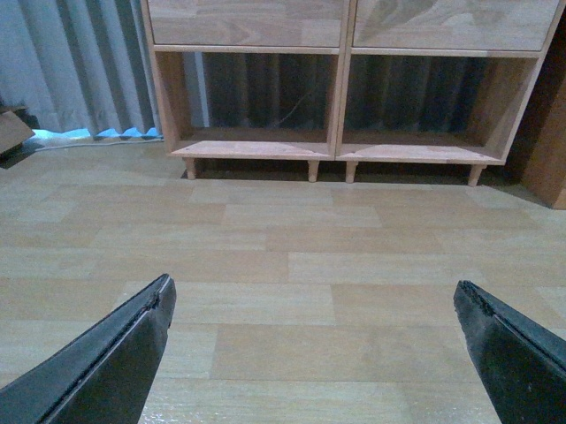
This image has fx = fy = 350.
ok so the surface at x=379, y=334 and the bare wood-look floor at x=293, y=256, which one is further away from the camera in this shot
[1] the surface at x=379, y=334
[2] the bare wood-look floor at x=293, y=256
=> [2]
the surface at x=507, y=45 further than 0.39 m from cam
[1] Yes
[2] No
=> [1]
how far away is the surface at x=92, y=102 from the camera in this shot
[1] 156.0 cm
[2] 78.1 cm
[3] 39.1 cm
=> [1]
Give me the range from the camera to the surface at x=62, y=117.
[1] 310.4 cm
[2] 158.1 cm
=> [2]
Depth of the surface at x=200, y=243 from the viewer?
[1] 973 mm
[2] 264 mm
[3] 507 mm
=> [1]
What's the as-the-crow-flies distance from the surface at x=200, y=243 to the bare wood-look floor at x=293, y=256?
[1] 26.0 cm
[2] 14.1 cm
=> [1]
